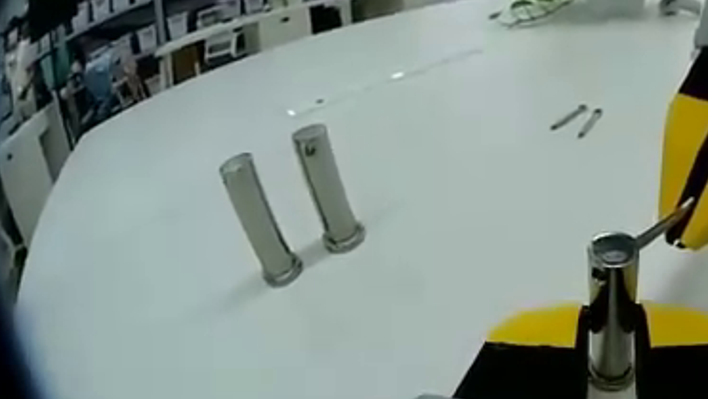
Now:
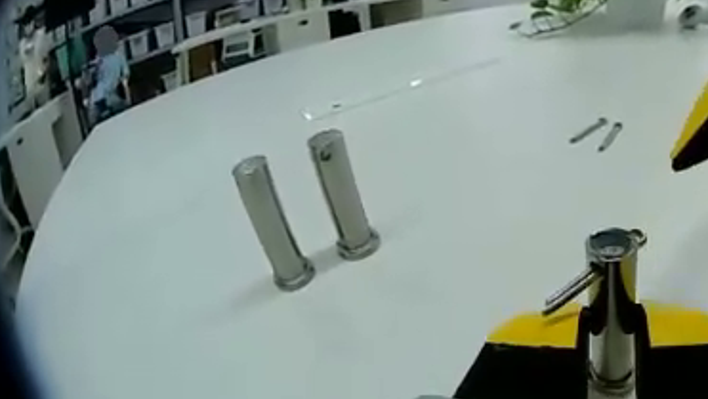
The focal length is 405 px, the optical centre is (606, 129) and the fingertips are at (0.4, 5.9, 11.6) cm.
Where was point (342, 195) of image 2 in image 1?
[327, 189]
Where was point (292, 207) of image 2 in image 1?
[279, 202]
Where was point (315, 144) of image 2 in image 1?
[300, 138]
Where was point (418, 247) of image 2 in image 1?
[403, 236]
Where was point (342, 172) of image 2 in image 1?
[327, 167]
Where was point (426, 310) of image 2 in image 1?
[412, 299]
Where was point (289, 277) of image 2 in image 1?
[277, 273]
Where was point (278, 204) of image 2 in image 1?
[264, 200]
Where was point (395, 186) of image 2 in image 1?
[380, 177]
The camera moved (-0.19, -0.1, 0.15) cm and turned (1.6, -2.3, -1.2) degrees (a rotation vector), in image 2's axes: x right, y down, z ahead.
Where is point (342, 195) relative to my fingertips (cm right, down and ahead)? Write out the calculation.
Same point in image 1: (327, 189)
Lens distortion: too large to triangulate
Depth ≈ 16.4 cm
Right of the camera ≈ -12.8 cm
Down from the camera ≈ 3.2 cm
Offset = (right, down, depth) - fingertips = (-12.8, 3.2, 16.4) - (0.4, 5.9, 11.6) = (-13.2, -2.7, 4.8) cm
If I closed now, would that point be between the fingertips? no
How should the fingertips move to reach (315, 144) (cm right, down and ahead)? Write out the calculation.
Same point in image 1: (300, 138)
Lens distortion: too large to triangulate
Depth ≈ 15.4 cm
Right of the camera ≈ -13.6 cm
Down from the camera ≈ 0.7 cm
Offset = (right, down, depth) - fingertips = (-13.6, 0.7, 15.4) - (0.4, 5.9, 11.6) = (-14.0, -5.2, 3.8) cm
If I closed now, would that point be between the fingertips? no
